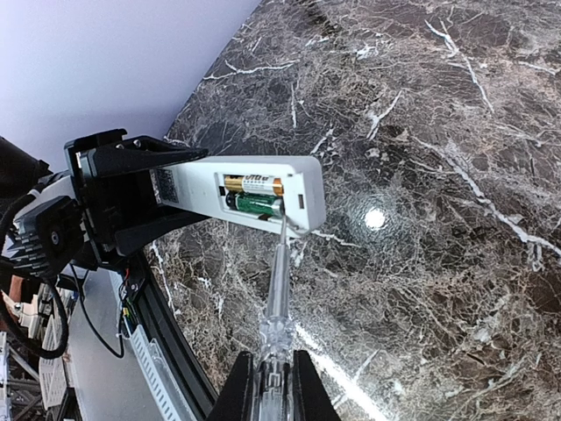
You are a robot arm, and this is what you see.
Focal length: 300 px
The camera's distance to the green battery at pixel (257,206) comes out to 151 mm.
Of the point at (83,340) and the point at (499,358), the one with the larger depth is the point at (83,340).
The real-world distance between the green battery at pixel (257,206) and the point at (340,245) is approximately 159 mm.
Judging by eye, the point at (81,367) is 594 mm from the camera.
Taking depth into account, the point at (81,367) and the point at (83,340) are 72 mm apart.
